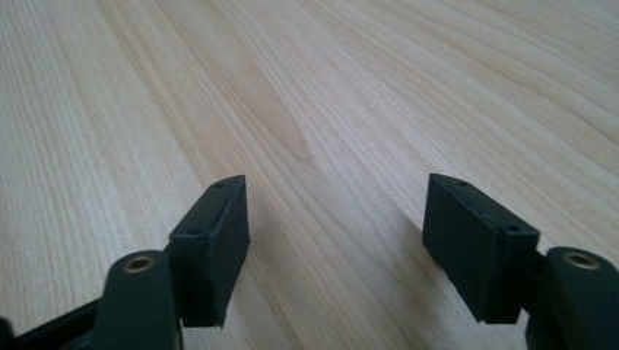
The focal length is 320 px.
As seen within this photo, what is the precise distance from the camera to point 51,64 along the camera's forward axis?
0.150 metres

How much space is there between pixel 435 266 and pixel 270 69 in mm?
108

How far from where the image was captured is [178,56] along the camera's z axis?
0.153 meters

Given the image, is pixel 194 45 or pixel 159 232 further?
pixel 194 45

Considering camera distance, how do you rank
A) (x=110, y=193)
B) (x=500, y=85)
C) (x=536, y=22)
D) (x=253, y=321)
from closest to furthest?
(x=253, y=321)
(x=110, y=193)
(x=500, y=85)
(x=536, y=22)

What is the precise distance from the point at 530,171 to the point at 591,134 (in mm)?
36

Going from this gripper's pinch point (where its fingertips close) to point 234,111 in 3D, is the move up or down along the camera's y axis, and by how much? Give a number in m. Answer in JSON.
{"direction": "up", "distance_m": 0.033}

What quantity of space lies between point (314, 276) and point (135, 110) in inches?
4.05

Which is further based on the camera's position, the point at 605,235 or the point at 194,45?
the point at 194,45

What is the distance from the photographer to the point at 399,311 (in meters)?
0.094

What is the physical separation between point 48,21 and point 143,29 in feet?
0.177

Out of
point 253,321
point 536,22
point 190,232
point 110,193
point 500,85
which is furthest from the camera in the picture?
point 536,22

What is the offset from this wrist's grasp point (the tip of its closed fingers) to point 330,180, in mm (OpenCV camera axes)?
(-1, -5, 5)

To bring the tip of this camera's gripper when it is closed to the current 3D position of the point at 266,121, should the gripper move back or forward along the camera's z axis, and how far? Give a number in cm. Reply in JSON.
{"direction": "forward", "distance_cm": 1.9}

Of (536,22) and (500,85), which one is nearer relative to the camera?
(500,85)

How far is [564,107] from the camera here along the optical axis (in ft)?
0.446

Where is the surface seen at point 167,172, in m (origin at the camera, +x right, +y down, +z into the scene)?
(-0.053, -0.001, 0.118)

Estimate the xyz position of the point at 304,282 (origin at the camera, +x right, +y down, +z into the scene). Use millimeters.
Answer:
(-1, 33, 98)

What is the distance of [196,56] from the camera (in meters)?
0.153

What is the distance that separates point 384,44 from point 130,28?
0.132 metres

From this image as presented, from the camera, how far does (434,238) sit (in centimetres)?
8.7

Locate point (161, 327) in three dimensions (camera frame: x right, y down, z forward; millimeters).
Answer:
(-22, 23, 48)

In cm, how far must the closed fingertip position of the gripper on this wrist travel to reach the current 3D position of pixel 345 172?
1.1

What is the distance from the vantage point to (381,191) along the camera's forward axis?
114 mm

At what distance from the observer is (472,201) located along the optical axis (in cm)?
7.3

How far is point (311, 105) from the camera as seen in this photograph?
0.136m
